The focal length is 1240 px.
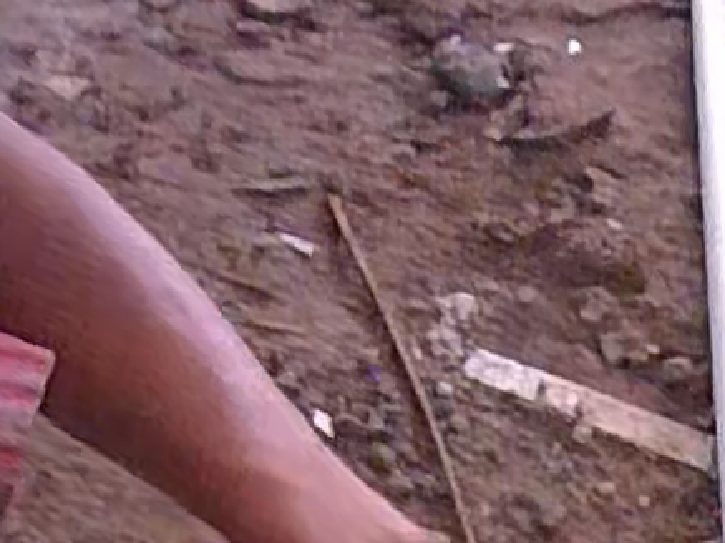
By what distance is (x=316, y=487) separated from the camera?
1.242 feet

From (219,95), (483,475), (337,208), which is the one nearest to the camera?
(483,475)

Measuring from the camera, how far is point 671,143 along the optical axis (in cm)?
101.5

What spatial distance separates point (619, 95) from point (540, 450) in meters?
0.399

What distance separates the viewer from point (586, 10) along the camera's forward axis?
1.165m

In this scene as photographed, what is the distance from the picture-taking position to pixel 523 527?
2.475ft

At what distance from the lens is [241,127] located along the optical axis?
3.414 ft

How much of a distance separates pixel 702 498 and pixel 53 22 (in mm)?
736

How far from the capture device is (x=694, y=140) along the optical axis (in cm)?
102.3

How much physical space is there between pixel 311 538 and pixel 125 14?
89.0cm

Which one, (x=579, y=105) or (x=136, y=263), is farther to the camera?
(x=579, y=105)

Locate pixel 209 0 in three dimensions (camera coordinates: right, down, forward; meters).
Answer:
(-0.145, -0.258, 1.197)

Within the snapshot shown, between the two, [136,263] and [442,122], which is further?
[442,122]

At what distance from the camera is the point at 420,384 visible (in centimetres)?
82.9

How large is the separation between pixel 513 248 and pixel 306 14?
14.16 inches

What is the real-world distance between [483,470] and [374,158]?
1.052ft

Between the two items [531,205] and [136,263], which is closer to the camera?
[136,263]

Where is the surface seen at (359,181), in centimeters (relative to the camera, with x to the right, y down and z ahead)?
(-0.2, -7.2, 99.9)

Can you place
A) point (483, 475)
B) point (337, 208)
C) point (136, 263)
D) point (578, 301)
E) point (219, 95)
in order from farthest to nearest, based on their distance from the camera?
point (219, 95) → point (337, 208) → point (578, 301) → point (483, 475) → point (136, 263)

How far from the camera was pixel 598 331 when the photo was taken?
2.807 ft

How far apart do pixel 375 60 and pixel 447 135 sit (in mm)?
129

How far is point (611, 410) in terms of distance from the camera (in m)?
0.808

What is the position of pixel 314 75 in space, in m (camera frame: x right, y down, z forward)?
(-0.042, -0.173, 1.098)
